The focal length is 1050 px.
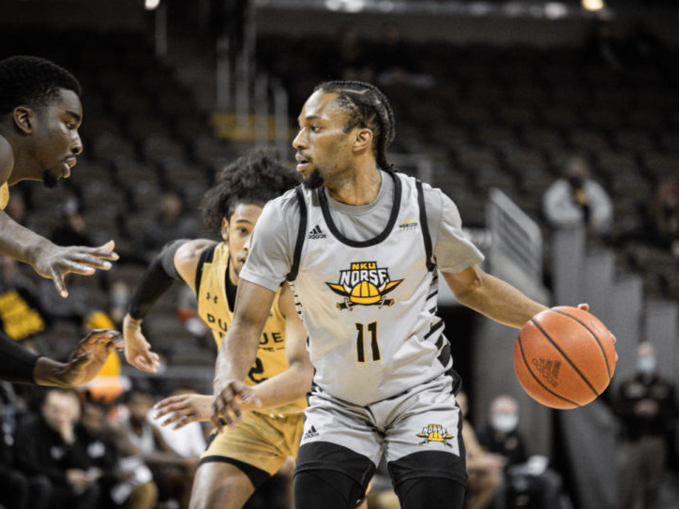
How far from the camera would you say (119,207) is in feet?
41.5

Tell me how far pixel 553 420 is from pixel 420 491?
28.9 ft

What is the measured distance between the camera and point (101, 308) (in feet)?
36.0

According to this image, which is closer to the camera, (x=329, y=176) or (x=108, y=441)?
(x=329, y=176)

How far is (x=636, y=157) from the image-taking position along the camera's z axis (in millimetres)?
15492

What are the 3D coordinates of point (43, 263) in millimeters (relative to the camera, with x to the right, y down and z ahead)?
(-868, 27, 3099)

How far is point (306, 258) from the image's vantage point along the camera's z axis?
3.87 metres

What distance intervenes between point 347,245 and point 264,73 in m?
12.3

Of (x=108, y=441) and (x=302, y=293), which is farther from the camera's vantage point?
(x=108, y=441)

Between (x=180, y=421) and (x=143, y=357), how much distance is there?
1320 mm

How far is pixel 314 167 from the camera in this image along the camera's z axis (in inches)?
154

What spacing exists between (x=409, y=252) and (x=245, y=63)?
12.6 meters

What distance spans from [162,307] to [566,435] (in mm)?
4806

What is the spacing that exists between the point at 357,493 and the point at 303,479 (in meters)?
0.24

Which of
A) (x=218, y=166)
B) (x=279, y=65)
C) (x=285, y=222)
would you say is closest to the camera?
(x=285, y=222)

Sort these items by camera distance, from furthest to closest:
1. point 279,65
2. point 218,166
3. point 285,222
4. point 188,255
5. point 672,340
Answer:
point 279,65 > point 218,166 > point 672,340 > point 188,255 > point 285,222

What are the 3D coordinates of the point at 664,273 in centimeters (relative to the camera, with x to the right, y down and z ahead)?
(398, 23, 1276)

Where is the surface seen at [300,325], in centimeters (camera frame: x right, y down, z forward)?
(-16, 29, 426)

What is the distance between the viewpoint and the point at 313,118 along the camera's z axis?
393 cm

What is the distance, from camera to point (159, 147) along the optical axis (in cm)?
1374

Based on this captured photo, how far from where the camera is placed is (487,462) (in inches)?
387

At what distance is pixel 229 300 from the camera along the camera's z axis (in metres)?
4.67
